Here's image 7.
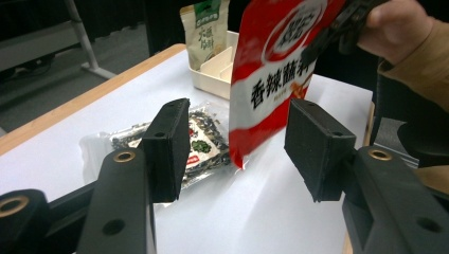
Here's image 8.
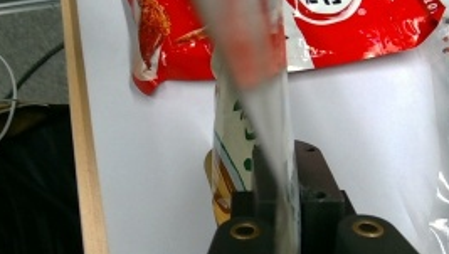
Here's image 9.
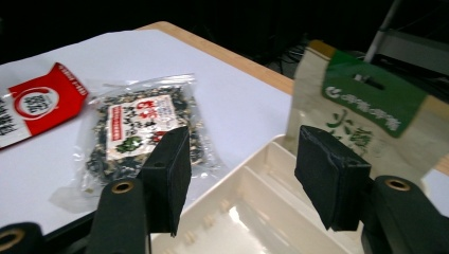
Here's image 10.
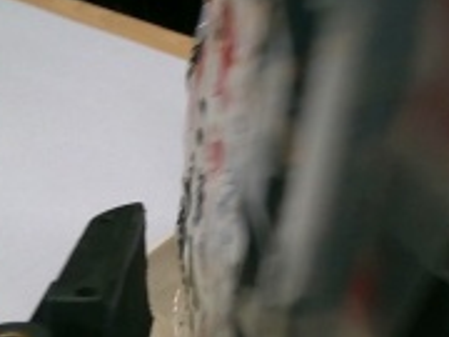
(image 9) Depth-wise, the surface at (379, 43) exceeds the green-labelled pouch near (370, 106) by 119.3 cm.
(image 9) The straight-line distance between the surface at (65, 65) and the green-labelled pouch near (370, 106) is 55.6 cm.
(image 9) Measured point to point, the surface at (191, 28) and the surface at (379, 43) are 119.6 cm apart.
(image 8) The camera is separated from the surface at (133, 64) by 23.6 cm.
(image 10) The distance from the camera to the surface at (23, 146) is 39.1 cm.
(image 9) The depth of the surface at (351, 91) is 19.2 cm.
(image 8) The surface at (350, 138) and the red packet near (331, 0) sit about 11.0 cm from each other.
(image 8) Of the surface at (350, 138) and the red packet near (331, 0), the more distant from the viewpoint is the red packet near (331, 0).
